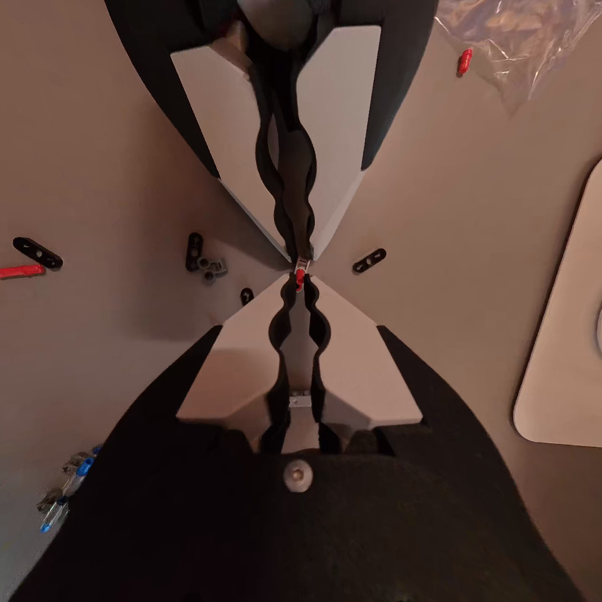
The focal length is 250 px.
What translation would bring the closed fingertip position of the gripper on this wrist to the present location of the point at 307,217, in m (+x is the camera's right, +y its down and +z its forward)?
(0.004, -0.038, 0.007)

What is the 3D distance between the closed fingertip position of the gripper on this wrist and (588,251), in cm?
21.1

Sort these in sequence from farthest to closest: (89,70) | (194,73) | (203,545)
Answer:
1. (89,70)
2. (194,73)
3. (203,545)

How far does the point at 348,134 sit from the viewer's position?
0.09m

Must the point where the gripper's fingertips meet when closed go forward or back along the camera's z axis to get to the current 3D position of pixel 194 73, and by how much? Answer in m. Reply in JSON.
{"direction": "back", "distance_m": 0.070}

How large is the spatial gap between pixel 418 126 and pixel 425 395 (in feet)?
0.55

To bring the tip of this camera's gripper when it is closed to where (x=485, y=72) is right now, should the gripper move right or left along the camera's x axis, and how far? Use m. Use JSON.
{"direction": "right", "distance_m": 0.114}

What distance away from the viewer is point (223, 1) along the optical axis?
0.228ft

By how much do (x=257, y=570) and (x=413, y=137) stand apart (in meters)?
0.20

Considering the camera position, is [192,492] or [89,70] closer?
[192,492]

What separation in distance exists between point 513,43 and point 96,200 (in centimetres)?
26.6

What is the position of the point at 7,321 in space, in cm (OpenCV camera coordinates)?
(-17.2, 1.2, 14.7)

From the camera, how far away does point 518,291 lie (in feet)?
0.61

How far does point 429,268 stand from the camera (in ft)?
0.57

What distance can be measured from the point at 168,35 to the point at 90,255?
0.12 m

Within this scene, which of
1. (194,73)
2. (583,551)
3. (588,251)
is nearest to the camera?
(194,73)

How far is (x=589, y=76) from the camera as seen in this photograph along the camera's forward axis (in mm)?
165

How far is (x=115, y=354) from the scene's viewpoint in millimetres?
159

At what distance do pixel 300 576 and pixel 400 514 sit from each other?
1.9cm

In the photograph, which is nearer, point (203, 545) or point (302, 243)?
point (203, 545)

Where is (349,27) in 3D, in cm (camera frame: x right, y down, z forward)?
(1.4, -7.7, 7.1)

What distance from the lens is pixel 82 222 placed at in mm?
144

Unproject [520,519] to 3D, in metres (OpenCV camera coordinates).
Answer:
(0.041, 0.041, 0.047)

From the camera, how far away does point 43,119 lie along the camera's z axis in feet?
0.44

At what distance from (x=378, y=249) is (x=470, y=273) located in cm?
7.3

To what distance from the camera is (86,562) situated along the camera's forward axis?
39 mm

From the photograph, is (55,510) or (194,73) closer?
(194,73)
